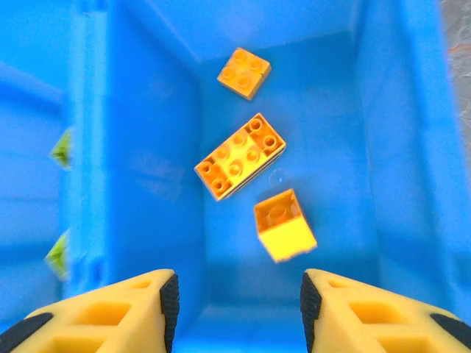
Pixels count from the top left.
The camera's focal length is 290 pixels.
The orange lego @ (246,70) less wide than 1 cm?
no

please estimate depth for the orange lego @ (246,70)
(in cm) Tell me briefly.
The orange lego @ (246,70) sits 22.7 cm from the camera.

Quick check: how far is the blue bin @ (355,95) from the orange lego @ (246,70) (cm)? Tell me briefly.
Measured point to point, the blue bin @ (355,95) and the orange lego @ (246,70) are 8.5 cm apart.

